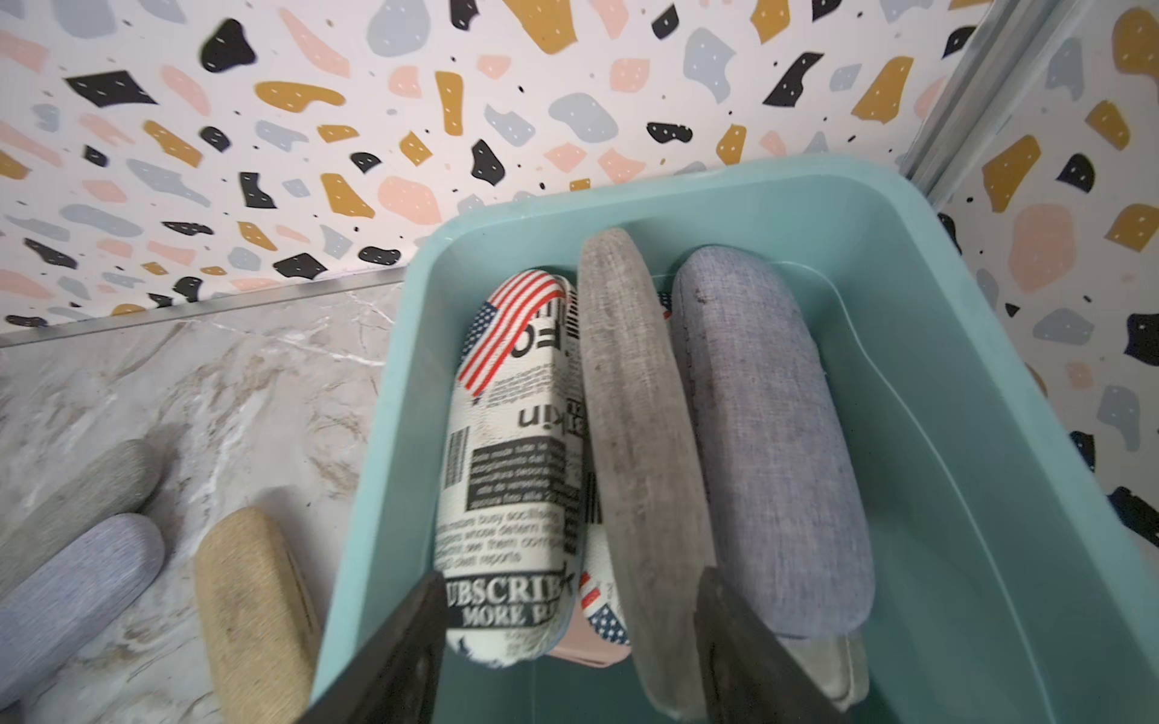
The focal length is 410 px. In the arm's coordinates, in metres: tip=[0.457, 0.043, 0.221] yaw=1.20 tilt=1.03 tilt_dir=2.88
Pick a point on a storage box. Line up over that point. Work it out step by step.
Storage box: pixel (1012, 629)
Going straight down, the gripper lands at: (612, 610)
Error right in the image ≈ 0.125 m
Error up in the image ≈ -0.005 m
Image right, in the arm's axes = (cos(yaw), sin(yaw)) = (cos(1.20), sin(1.20)) = (0.362, 0.932)
Image up, in the arm's axes = (-sin(yaw), cos(yaw)) = (-0.932, 0.362)
Move = error right × image right + error up × image up = 0.125 × (0.362, 0.932) + (-0.005) × (-0.932, 0.362) = (0.050, 0.115) m
New position = tip + move = (0.457, 0.043) + (0.050, 0.115) = (0.507, 0.158) m
Distance to move = √(0.050² + 0.115²) = 0.125 m
Lined up already (within 0.02 m)? 0.125 ≥ 0.02, so no
